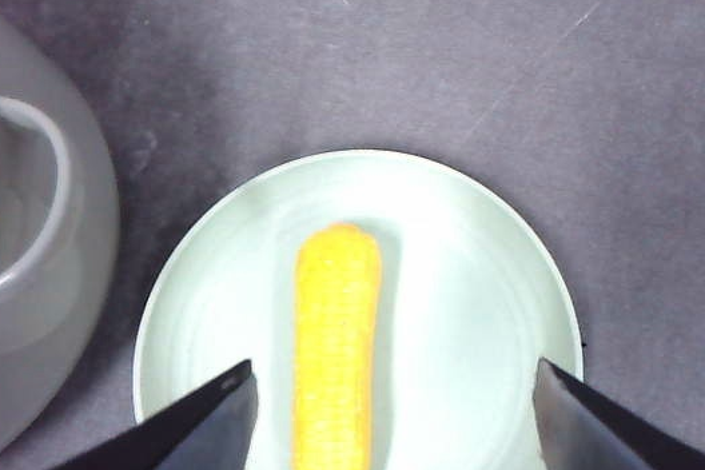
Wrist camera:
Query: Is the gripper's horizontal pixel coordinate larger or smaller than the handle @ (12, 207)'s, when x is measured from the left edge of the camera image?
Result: larger
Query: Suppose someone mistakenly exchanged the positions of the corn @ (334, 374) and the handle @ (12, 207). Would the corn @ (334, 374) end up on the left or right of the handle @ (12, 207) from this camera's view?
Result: left
